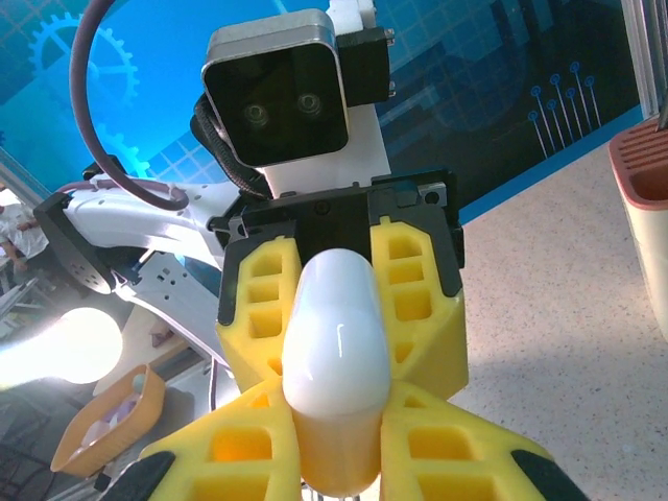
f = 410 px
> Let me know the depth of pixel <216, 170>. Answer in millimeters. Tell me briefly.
Somewhere near 738 mm.
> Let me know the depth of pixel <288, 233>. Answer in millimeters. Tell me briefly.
Somewhere near 153 mm.
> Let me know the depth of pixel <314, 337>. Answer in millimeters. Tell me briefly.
Somewhere near 77 mm.
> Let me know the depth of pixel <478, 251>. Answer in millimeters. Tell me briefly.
Somewhere near 697 mm.
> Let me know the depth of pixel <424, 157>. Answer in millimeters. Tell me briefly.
Somewhere near 770 mm.
